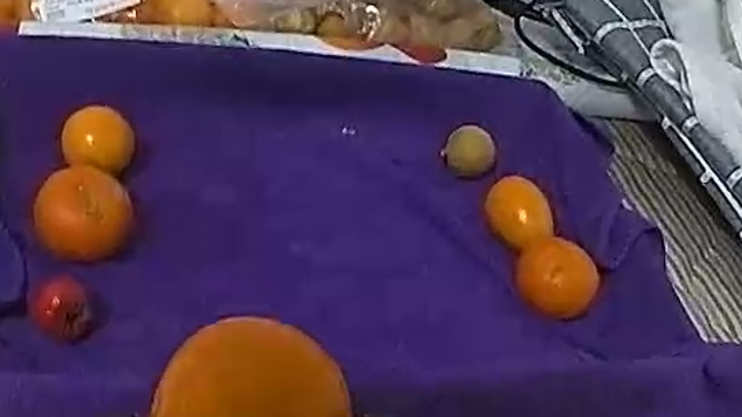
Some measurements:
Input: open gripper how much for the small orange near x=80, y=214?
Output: 4.1 cm
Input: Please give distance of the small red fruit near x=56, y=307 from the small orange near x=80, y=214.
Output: 4.3 cm
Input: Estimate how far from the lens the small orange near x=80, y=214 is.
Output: 33.0 cm
